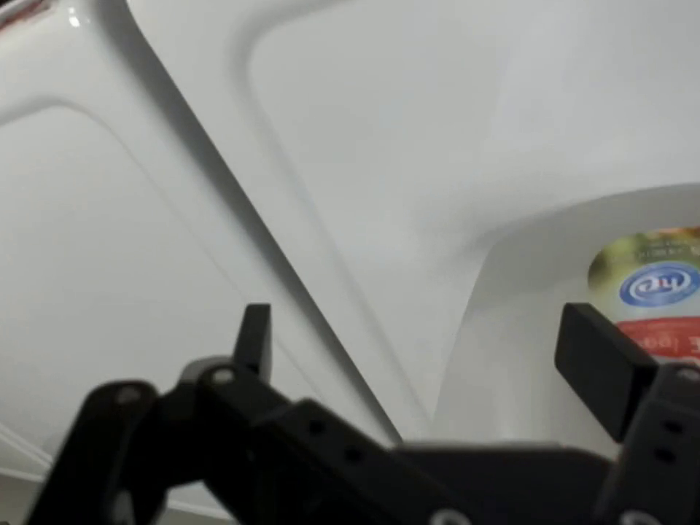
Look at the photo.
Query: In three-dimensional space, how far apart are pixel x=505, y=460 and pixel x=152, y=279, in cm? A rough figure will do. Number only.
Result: 30
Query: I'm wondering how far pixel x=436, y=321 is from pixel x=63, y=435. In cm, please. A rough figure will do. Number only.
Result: 64
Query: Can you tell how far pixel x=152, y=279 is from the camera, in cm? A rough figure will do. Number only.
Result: 34
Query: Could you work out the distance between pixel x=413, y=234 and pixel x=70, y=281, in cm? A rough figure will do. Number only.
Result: 26
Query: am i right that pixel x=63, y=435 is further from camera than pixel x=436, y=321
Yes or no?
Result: yes
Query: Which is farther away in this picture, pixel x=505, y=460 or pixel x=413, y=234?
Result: pixel x=413, y=234
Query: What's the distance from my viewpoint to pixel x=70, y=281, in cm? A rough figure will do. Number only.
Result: 37
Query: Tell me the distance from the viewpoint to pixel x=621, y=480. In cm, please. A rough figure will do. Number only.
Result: 8
